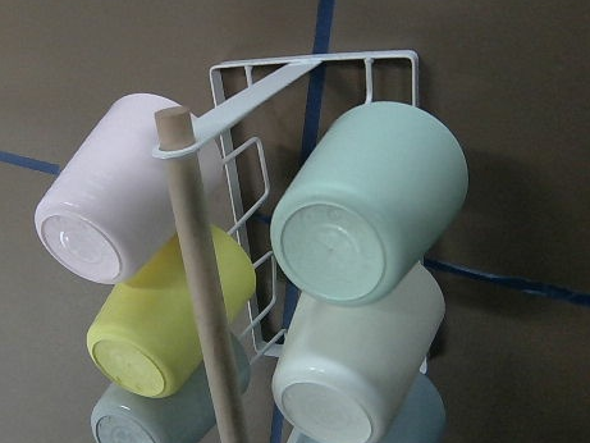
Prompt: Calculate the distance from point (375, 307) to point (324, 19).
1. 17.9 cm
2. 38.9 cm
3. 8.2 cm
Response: 1.

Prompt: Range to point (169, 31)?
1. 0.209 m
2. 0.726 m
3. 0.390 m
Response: 3.

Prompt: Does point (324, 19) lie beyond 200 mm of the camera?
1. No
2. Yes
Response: 2.

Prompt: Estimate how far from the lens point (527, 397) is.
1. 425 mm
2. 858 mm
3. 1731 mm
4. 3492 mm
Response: 1.

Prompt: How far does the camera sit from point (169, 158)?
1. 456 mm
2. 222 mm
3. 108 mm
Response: 2.

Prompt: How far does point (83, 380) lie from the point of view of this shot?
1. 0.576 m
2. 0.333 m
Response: 1.

